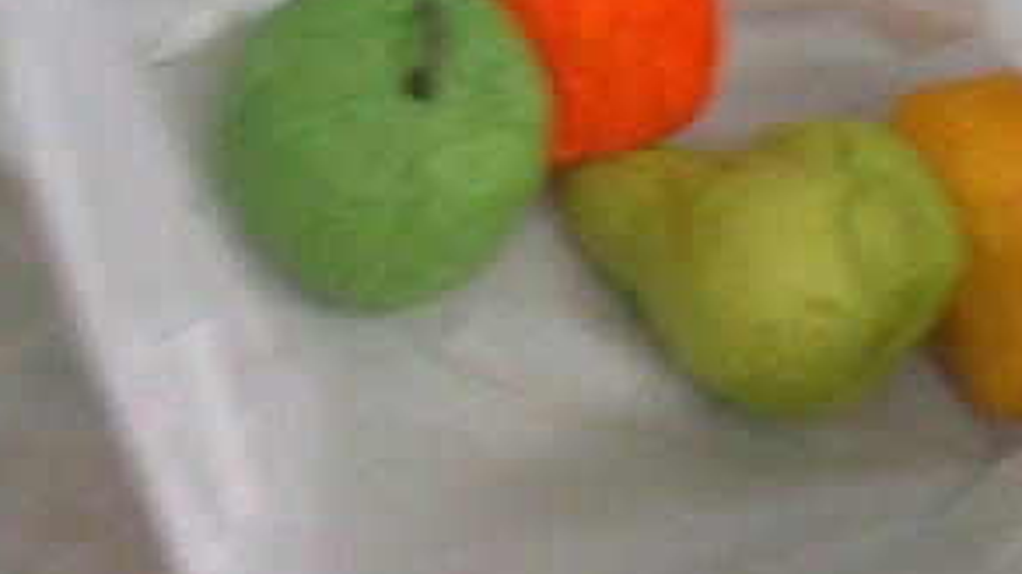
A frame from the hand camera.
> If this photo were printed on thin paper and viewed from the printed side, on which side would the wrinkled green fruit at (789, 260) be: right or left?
Right
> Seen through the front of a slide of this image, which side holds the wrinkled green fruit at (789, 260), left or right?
Right
